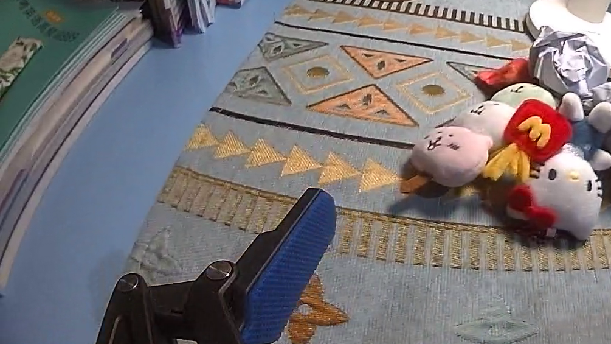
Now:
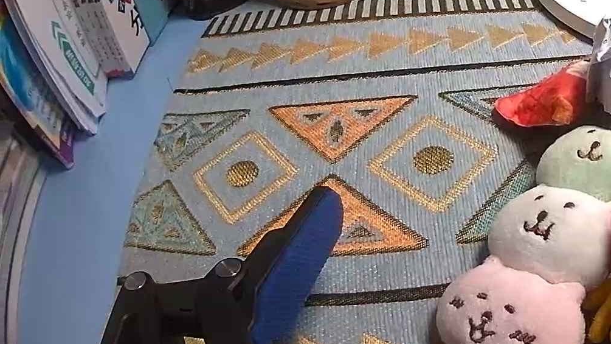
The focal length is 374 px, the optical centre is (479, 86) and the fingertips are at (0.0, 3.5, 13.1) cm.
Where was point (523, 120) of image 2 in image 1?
[490, 81]
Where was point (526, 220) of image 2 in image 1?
[474, 106]
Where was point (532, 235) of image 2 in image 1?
[473, 114]
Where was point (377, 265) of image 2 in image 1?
[387, 128]
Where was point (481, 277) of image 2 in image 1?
[443, 125]
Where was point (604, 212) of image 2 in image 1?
[511, 111]
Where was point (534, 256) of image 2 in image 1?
[470, 121]
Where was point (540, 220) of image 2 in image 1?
[479, 108]
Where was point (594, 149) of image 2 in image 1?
[519, 89]
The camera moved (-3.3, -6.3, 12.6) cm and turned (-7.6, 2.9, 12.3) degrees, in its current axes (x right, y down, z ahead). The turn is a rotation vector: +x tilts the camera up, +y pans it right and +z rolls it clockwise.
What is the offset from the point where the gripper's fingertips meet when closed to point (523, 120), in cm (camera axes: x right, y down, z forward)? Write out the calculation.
In image 1: (490, 81)
Lens distortion: small
Without the rotation = (490, 81) rotated by (7.6, -2.9, -12.3) degrees = (465, 31)
Parallax in y = 31 - 120 = -89 px
Pixels from centre = 31 - 86 = -55 px
Depth = (focal length × move down - pixels from centre × move ahead) / parallax = (374 × (-6.3) - (-55) × 12.6) / (-89) = (-2356.2 - (-693)) / (-89) = -1663.2 / (-89) = 18.7 cm
Right of the camera = (x - centre x) × depth / focal length = (523 - 479) × 18.7 / 374 = 2.2 cm
Down from the camera = (y - centre y) × depth / focal length = (120 - 86) × 18.7 / 374 = 1.7 cm
From the fingertips = (right, down, depth) - fingertips = (2.2, 1.7, 18.7) - (0.0, 3.5, 13.1) = (2.2, -1.8, 5.6) cm
Between the fingers? no
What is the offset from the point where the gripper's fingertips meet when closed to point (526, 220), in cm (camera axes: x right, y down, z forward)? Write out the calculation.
In image 1: (474, 106)
Lens distortion: small
Without the rotation = (474, 106) rotated by (7.6, -2.9, -12.3) degrees = (454, 59)
Parallax in y = 59 - 220 = -161 px
Pixels from centre = 59 - 86 = -27 px
Depth = (focal length × move down - pixels from centre × move ahead) / parallax = (374 × (-6.3) - (-27) × 12.6) / (-161) = (-2356.2 - (-340.2)) / (-161) = -2016 / (-161) = 12.5 cm
Right of the camera ≈ 1.7 cm
Down from the camera ≈ 4.7 cm
From the fingertips = (right, down, depth) - fingertips = (1.7, 4.7, 12.5) - (0.0, 3.5, 13.1) = (1.7, 1.2, -0.6) cm
Between the fingers? maybe
